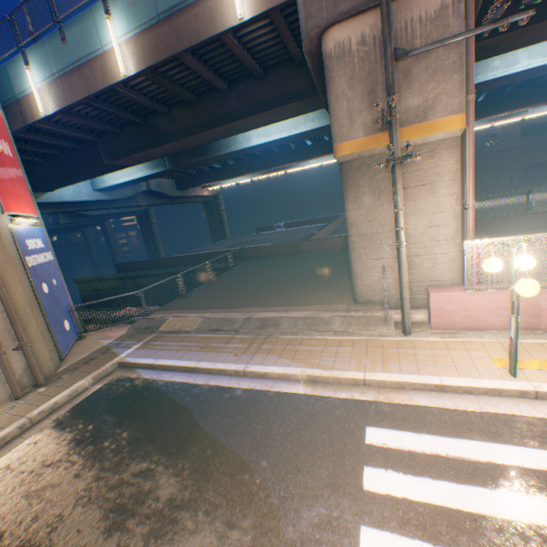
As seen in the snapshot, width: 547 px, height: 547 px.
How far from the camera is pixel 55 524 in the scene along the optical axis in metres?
4.02

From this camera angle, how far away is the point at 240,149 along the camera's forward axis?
18.7m

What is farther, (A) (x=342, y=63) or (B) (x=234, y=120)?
(B) (x=234, y=120)

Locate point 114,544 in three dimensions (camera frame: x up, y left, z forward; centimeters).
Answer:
(-358, 210, 362)

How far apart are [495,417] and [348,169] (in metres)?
6.58

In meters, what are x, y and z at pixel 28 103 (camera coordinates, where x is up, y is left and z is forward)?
(7.72, 11.14, 12.44)

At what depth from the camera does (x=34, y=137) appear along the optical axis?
47.3 ft

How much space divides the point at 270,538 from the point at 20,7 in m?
18.8

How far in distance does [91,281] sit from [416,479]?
30.9 m

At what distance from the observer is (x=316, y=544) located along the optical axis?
324 centimetres

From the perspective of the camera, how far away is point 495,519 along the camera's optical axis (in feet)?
10.4

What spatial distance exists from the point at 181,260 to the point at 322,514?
69.8 feet

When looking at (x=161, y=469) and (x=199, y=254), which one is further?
(x=199, y=254)

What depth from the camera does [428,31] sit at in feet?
21.2

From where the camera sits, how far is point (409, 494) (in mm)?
3584

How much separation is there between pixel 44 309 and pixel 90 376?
2762 mm

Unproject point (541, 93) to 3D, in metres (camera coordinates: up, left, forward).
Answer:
(13.65, -20.33, 20.75)

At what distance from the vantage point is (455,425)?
446 cm

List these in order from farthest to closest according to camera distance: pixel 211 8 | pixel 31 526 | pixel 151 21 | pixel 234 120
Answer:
1. pixel 234 120
2. pixel 151 21
3. pixel 211 8
4. pixel 31 526

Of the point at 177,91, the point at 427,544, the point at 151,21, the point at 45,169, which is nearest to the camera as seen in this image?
the point at 427,544

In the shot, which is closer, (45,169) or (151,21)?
(151,21)

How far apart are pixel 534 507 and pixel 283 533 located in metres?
3.00

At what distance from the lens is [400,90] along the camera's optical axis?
274 inches
